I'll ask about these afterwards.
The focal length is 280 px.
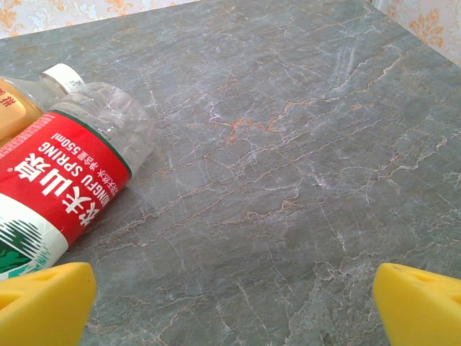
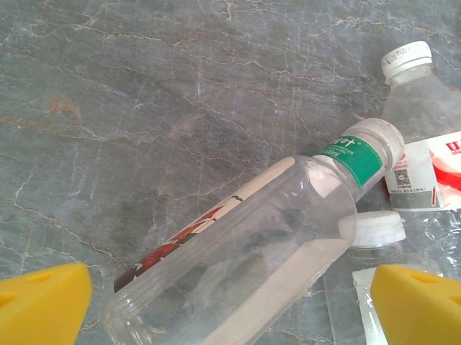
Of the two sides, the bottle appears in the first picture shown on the left.
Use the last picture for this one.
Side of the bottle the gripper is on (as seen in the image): left
